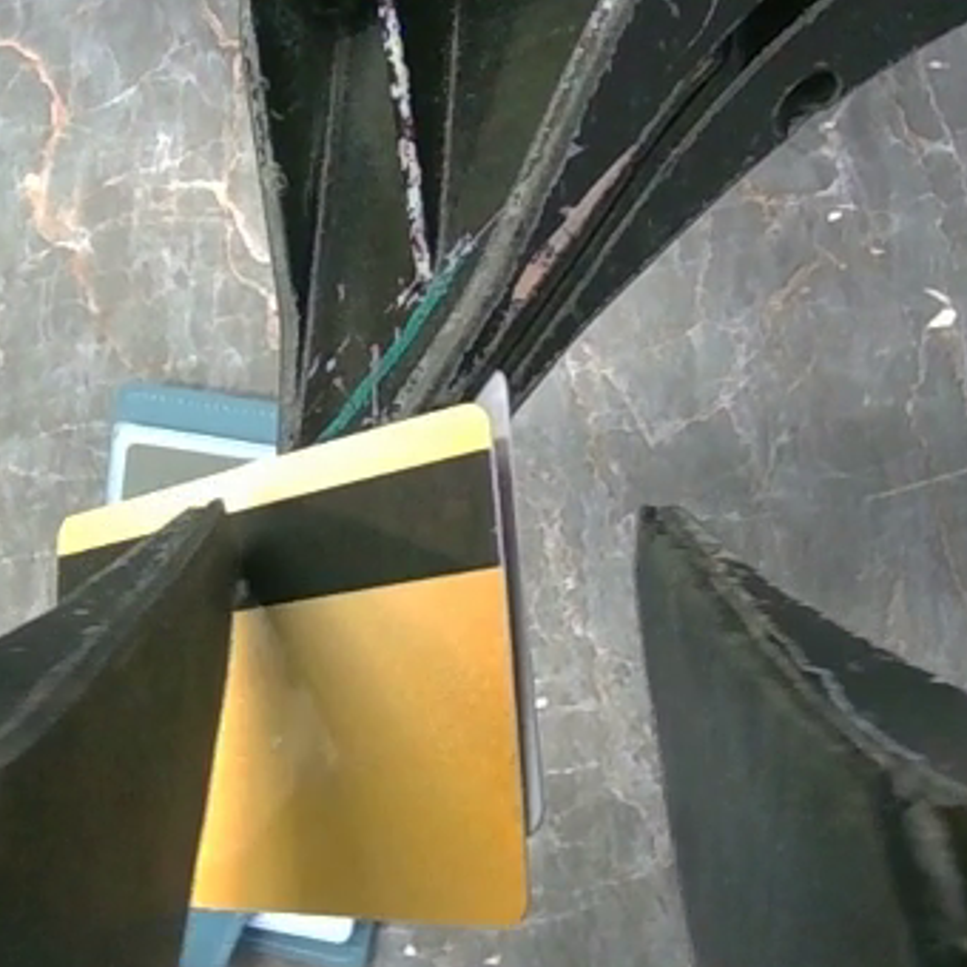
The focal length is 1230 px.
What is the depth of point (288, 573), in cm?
14.6
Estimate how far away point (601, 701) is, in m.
0.352
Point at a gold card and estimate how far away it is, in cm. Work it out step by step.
Pixel: (365, 823)
Edges: (270, 458), (330, 914)
Apparent size = √((330 - 270)² + (914 - 458)²) = 460 px
True size ≈ 5.3 cm
Distance from the camera = focal length × true size / apparent size = 1230 × 5.3 / 460 = 14.2 cm
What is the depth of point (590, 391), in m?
0.364
